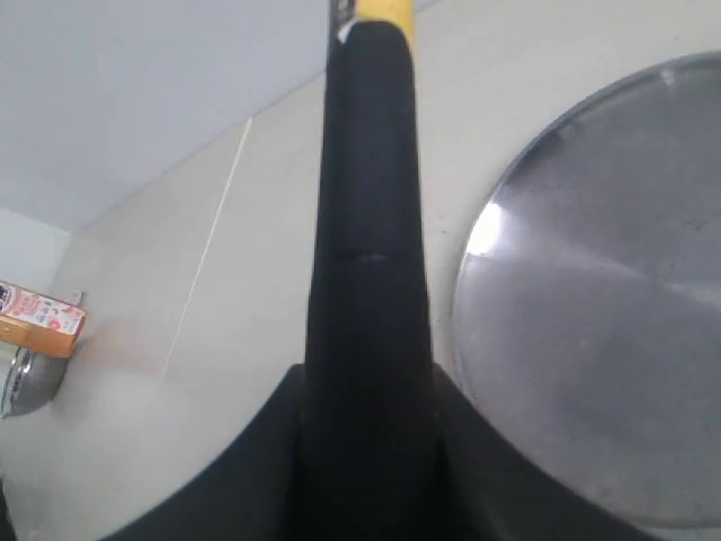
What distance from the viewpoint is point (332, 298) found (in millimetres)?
84

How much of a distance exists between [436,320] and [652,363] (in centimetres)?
13.6

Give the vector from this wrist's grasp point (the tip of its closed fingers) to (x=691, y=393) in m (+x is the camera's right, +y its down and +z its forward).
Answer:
(0.122, 0.020, 0.088)

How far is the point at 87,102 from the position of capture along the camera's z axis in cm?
77.6

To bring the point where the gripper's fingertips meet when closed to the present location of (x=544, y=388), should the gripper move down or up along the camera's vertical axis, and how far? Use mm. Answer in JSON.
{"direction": "down", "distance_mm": 29}

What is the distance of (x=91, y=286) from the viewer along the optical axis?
115.0cm

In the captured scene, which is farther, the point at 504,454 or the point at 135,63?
the point at 135,63

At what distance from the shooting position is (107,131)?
852 millimetres

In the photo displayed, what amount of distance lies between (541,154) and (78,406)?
33.81 inches

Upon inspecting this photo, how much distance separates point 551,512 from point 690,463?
0.550 ft

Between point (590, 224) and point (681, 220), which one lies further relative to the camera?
point (590, 224)

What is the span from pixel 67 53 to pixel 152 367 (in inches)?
15.61

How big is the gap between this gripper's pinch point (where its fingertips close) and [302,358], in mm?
323

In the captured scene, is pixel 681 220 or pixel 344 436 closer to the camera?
pixel 344 436

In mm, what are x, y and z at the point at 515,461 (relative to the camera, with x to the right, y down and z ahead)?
(21, 29, 76)

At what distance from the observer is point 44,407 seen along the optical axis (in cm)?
108.0

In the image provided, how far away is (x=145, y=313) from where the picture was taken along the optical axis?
31.49 inches

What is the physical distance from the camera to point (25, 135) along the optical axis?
904 millimetres

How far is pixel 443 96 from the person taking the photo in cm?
44.0

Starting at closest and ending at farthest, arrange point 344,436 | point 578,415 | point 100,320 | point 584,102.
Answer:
point 344,436
point 578,415
point 584,102
point 100,320

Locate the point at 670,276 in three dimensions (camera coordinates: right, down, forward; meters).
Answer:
(0.129, 0.012, 0.232)

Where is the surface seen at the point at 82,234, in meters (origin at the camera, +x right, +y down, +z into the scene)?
(-0.725, -0.035, 1.471)

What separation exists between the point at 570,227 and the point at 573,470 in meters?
0.115

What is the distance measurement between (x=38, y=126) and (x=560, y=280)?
865mm

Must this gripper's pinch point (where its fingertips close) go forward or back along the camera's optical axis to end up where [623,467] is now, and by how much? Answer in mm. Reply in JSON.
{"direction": "forward", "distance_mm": 92}

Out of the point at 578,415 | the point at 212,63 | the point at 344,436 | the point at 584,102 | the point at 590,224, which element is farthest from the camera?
the point at 212,63

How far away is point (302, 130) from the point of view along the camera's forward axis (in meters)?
0.613
